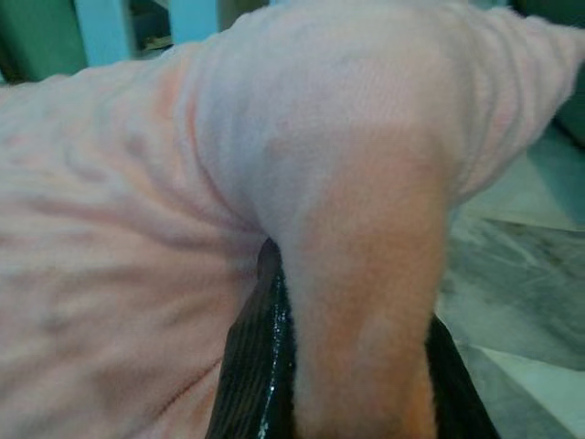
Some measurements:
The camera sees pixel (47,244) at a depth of 0.100 meters.
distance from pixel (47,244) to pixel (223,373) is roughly 0.070 meters
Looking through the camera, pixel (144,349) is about 0.092 meters away.
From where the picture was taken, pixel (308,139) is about 0.061 meters away.
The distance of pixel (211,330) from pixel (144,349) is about 0.017 meters.
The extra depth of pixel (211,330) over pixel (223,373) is 0.035 meters.
